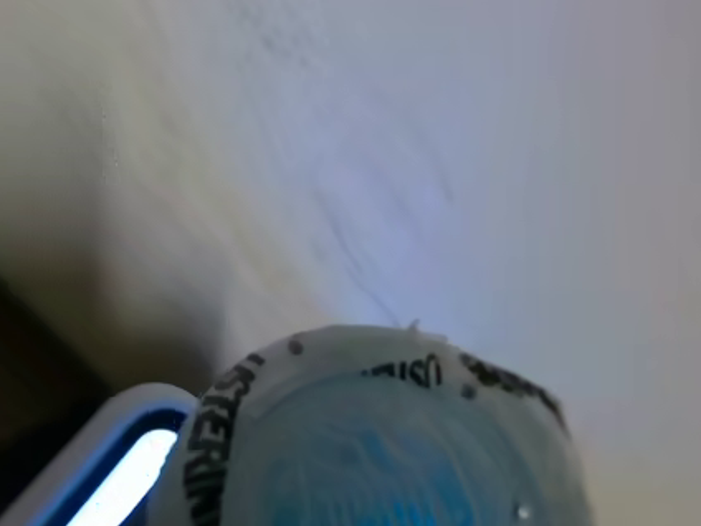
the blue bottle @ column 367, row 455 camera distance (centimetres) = 7
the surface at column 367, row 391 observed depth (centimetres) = 7
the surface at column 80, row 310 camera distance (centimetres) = 22
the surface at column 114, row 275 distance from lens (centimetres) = 21
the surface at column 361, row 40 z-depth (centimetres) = 15
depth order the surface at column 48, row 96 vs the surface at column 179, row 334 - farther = surface at column 179, row 334
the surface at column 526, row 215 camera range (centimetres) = 18
